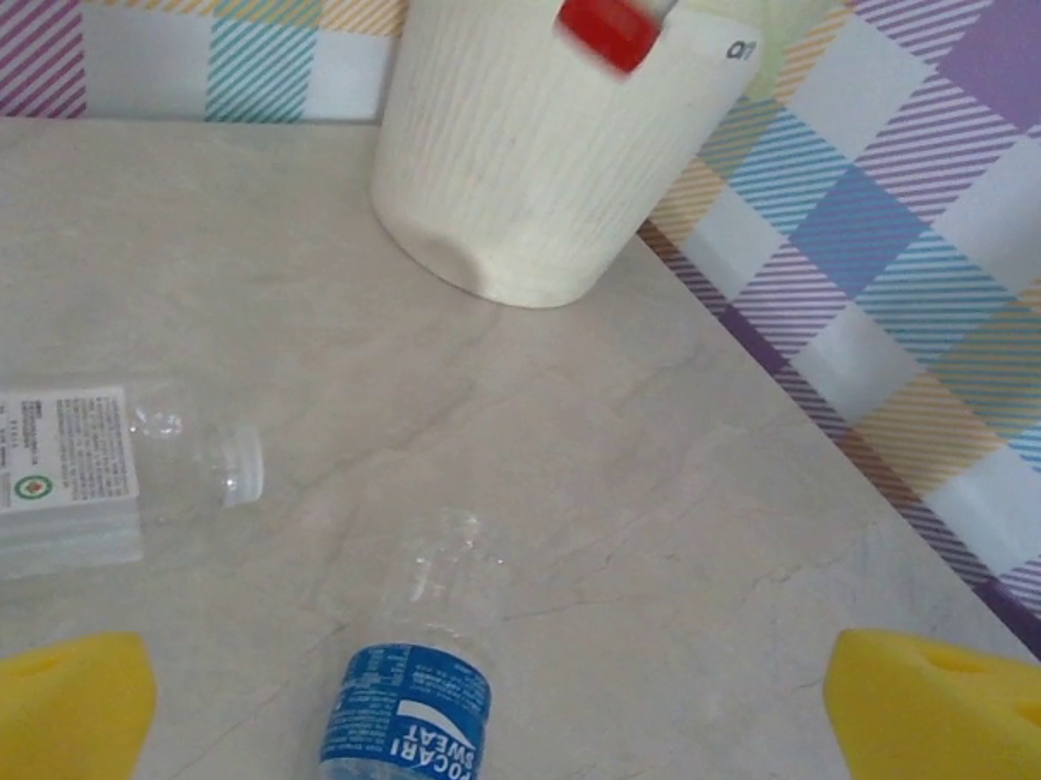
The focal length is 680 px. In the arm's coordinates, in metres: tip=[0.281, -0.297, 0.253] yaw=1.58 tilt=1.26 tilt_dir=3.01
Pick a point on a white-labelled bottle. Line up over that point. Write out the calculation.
White-labelled bottle: pixel (47, 472)
Going straight down, the gripper lands: below the picture
Gap right in the picture ≈ -0.116 m
Gap up in the picture ≈ 0.132 m
Picture right, in the arm's axes = (cos(yaw), sin(yaw)) = (cos(1.58), sin(1.58)) = (-0.009, 1.000)
Picture up, in the arm's axes = (-sin(yaw), cos(yaw)) = (-1.000, -0.009)
Move = gap right · picture right + gap up · picture up = -0.116 · (-0.009, 1.000) + 0.132 · (-1.000, -0.009) = (-0.131, -0.117) m
Target = tip + move = (0.281, -0.297) + (-0.131, -0.117) = (0.150, -0.414) m
Distance to move = √((-0.131)² + (-0.117)²) = 0.176 m
Lined up before the move (within 0.02 m)? 0.176 ≥ 0.02, so no
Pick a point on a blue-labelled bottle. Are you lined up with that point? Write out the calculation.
Blue-labelled bottle: pixel (409, 729)
Going straight down, the gripper lands: below the picture
Gap right in the picture ≈ 0.039 m
Gap up in the picture ≈ 0.050 m
Picture right, in the arm's axes = (cos(yaw), sin(yaw)) = (cos(1.58), sin(1.58)) = (-0.009, 1.000)
Picture up, in the arm's axes = (-sin(yaw), cos(yaw)) = (-1.000, -0.009)
Move = gap right · picture right + gap up · picture up = 0.039 · (-0.009, 1.000) + 0.050 · (-1.000, -0.009) = (-0.050, 0.039) m
Target = tip + move = (0.281, -0.297) + (-0.050, 0.039) = (0.231, -0.258) m
Distance to move = √((-0.050)² + 0.039²) = 0.063 m
Lined up (within 0.02 m)? 0.063 ≥ 0.02, so no
